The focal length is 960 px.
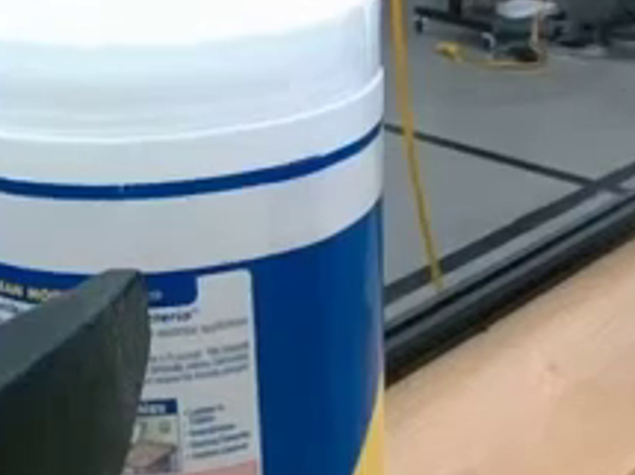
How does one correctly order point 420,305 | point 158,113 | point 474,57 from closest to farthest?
point 158,113
point 420,305
point 474,57

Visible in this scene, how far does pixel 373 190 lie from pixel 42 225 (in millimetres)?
70

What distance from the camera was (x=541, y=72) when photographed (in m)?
3.997

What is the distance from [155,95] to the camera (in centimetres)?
17.8

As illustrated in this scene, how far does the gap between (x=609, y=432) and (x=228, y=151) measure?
0.914ft

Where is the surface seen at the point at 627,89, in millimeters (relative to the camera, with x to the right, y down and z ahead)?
(1246, -590, 3714)

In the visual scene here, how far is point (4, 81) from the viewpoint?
182 millimetres

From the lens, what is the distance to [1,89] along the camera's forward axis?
7.19 inches

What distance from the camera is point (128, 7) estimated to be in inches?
7.35

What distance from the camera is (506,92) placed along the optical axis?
3.733m

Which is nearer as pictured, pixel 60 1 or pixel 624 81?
pixel 60 1

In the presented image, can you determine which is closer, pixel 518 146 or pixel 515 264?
pixel 515 264

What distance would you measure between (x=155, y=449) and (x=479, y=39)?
15.094 ft

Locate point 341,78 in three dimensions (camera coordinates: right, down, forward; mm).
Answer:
(5, -33, 195)

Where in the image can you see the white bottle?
(163, 272)

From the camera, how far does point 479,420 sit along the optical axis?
416 millimetres

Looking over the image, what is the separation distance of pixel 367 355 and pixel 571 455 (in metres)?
0.194

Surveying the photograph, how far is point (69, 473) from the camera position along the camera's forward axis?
0.092 m
